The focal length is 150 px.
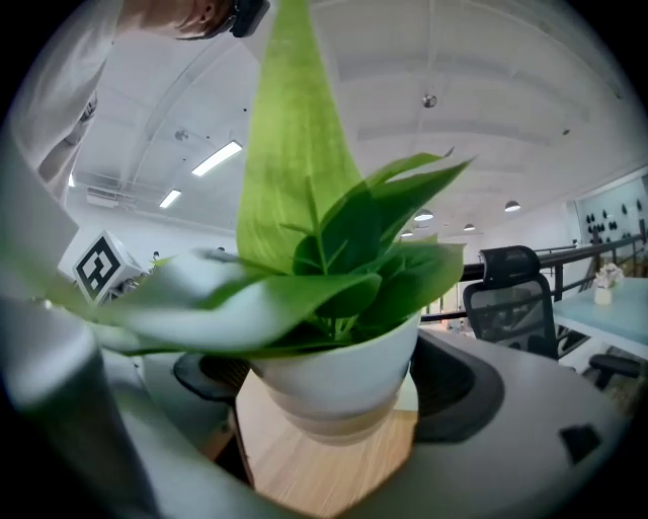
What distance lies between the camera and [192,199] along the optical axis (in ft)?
12.632

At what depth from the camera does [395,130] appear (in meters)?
2.366

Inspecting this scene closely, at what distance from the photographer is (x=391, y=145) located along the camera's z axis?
109.74 inches

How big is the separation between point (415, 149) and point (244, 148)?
149.35 inches

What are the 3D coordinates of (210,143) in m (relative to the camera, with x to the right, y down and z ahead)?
(-2.405, -2.243, 2.148)

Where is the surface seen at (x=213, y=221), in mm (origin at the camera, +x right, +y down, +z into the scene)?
(-4337, -1264, 4745)

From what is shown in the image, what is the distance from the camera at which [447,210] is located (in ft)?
16.401

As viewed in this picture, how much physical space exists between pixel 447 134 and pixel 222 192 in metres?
6.184

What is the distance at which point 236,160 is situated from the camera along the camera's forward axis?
2.896 m

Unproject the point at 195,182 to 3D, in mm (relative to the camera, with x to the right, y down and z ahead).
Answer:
(-3810, -2059, 3232)

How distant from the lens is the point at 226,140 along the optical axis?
2219 mm

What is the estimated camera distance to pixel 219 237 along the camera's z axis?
498.8 cm

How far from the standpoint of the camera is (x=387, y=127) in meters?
2.312

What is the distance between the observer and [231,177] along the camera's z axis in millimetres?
3477

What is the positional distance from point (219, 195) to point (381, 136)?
4.978 meters
